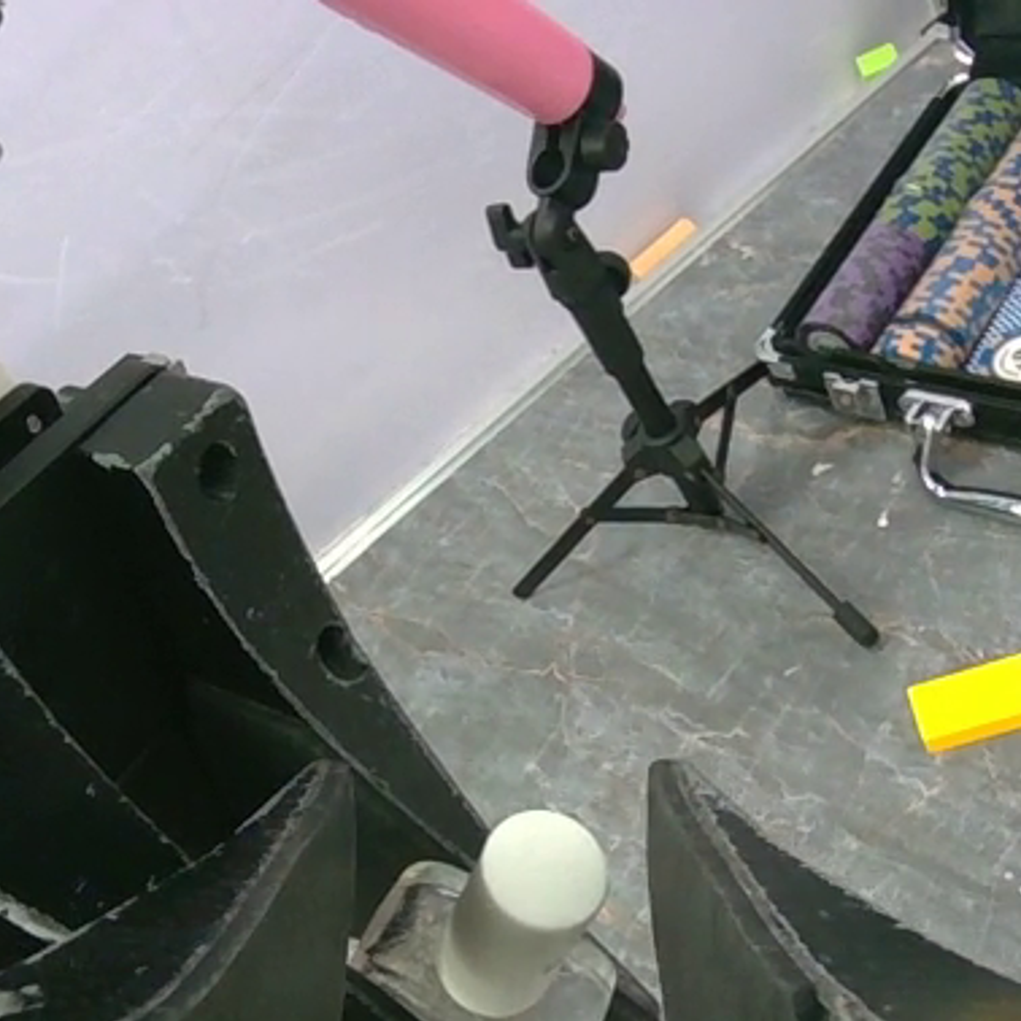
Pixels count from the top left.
Which side of the small bottle seen at (482,957), left or right as the camera sees it, would you poke so that it slides closer to the yellow block seen at (976,703)?
Answer: Left
In a horizontally flipped copy of this photo, which side would the white cap seen at (530,903) be on compared with the yellow block seen at (976,703), left or right?
Answer: Right
With view-space z negative in front of the camera, would the small bottle seen at (482,957) or the yellow block seen at (976,703) have a z of greater magnitude? Answer the small bottle seen at (482,957) or the yellow block seen at (976,703).
Answer: The yellow block
Which has less clearance from the photo's top edge, the yellow block seen at (976,703) or the small bottle seen at (482,957)?
Answer: The yellow block
If a robot cleared objects in order of distance from the camera, nearest first, would the yellow block seen at (976,703) be cleared before the small bottle seen at (482,957)?
Answer: No
